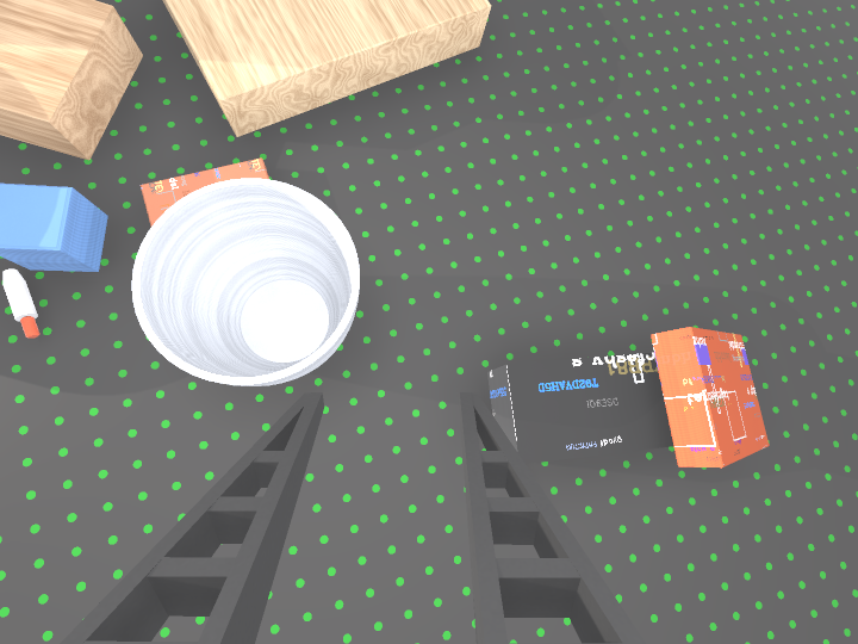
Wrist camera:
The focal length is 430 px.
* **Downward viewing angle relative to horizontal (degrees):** 75 degrees
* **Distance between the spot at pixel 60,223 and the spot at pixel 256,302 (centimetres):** 9.5 centimetres
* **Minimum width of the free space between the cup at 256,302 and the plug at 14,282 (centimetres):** 8.9 centimetres
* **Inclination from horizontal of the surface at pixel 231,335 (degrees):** 70 degrees
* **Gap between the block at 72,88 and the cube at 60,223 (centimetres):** 3.5 centimetres
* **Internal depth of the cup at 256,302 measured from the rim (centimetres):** 7.7 centimetres
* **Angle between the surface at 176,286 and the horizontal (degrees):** 82 degrees
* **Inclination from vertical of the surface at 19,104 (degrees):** 90 degrees
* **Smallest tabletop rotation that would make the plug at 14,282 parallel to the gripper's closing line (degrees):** 63 degrees
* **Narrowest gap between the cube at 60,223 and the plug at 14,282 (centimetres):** 0.4 centimetres
